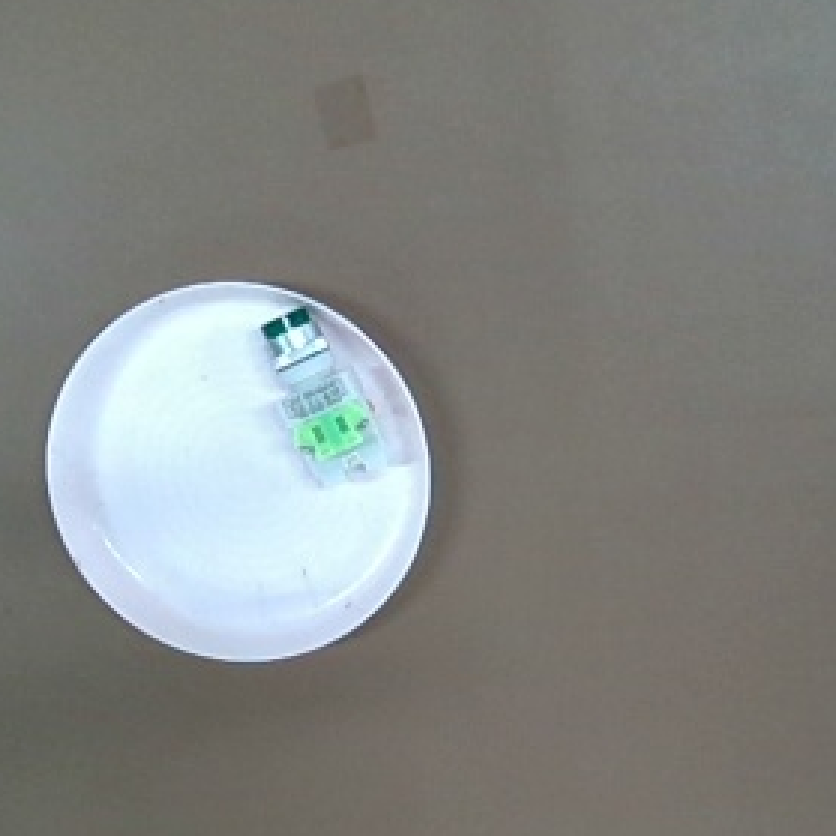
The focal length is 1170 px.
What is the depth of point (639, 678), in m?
0.585
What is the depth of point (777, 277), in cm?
54.4
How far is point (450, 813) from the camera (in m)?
0.603
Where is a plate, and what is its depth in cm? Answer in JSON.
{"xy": [196, 519], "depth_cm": 57.6}
